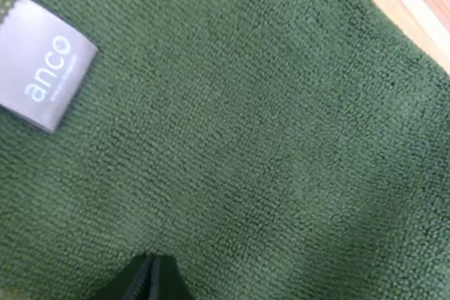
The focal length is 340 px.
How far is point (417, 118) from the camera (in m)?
0.155
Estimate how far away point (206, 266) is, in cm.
12.3
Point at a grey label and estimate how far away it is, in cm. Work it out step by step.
Pixel: (32, 63)
Opposite edges: (7, 108), (59, 18)
Span in pixels = sqrt((59 - 7)^2 + (108 - 18)^2) = 104 px
Actual span ≈ 3.2 cm
Depth = focal length * actual span / span in pixels = 340 * 3.2 / 104 = 10.5 cm
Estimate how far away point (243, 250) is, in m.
0.128
